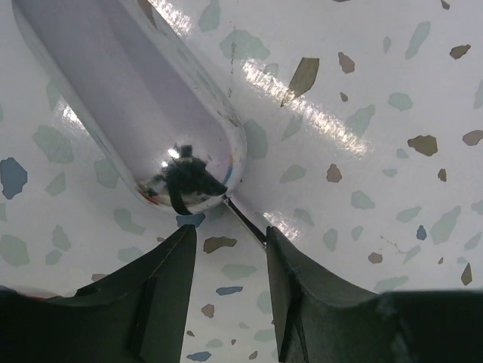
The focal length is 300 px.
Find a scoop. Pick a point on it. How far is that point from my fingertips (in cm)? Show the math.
Where the fingertips would meet: at (230, 232), depth ≈ 14.8 cm
Scoop: at (167, 128), depth ≈ 10.9 cm
Forward = object depth − fingertip depth = 10.9 − 14.8 = -3.9 cm
Right of the fingertips ≈ -2.1 cm
Down from the fingertips ≈ -4.5 cm
Straight-line distance = √(forward² + right² + down²) = √((-3.9)² + (-2.1)² + (-4.5)²) = 6.3 cm
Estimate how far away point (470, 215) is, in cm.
18.0
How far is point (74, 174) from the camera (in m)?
0.146
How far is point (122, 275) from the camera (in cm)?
8.5
